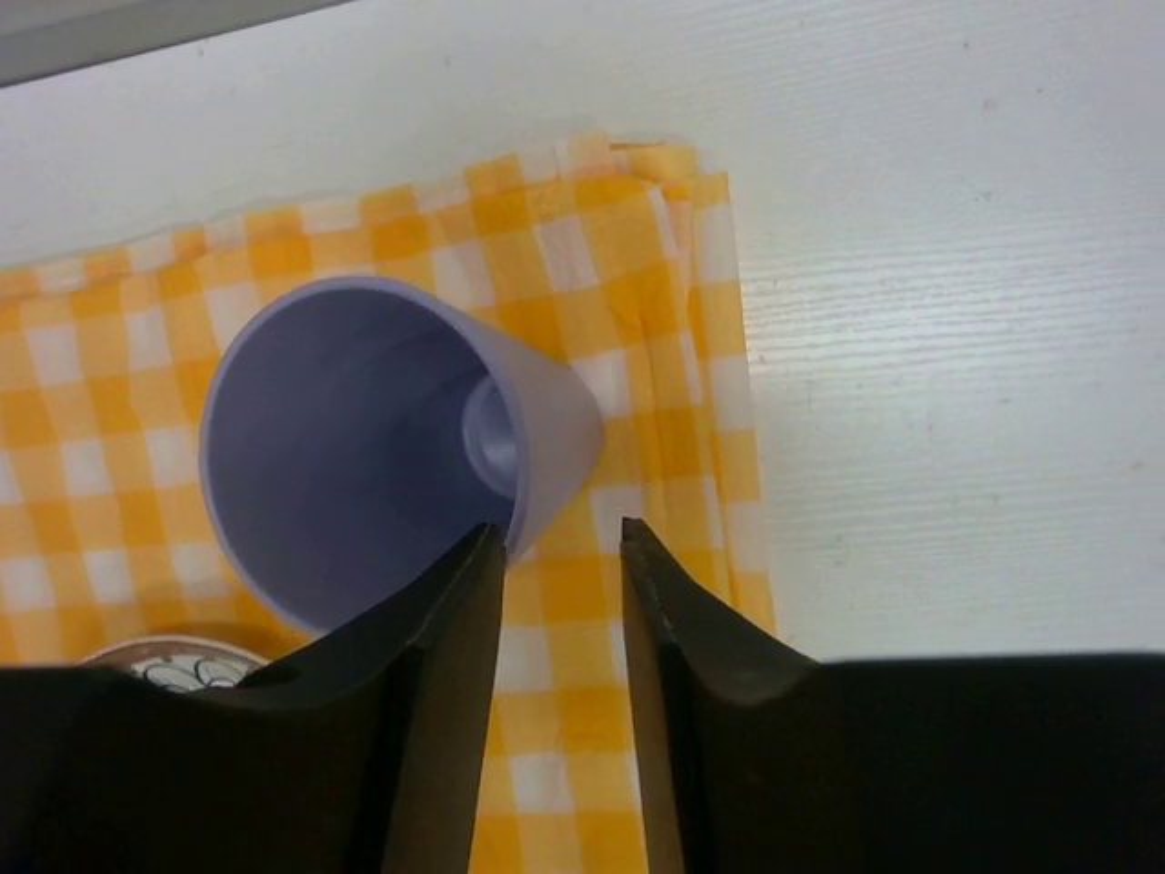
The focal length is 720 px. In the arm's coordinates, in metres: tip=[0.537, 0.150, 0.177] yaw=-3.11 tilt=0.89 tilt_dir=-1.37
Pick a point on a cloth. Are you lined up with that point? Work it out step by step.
Cloth: at (585, 244)
Spot straight below the gripper: (641, 492)
Gap right in the image ≈ -0.017 m
Gap up in the image ≈ 0.089 m
Image right, in the arm's axes = (cos(yaw), sin(yaw)) = (cos(-3.11), sin(-3.11)) = (-1.000, -0.032)
Image up, in the arm's axes = (-sin(yaw), cos(yaw)) = (0.032, -1.000)
Move = gap right × image right + gap up × image up = -0.017 × (-1.000, -0.032) + 0.089 × (0.032, -1.000) = (0.020, -0.088) m
New position = tip + move = (0.537, 0.150) + (0.020, -0.088) = (0.557, 0.062) m
Length of the move = √(0.020² + (-0.088)²) = 0.090 m
Lined up (within 0.02 m)? 0.090 ≥ 0.02, so no
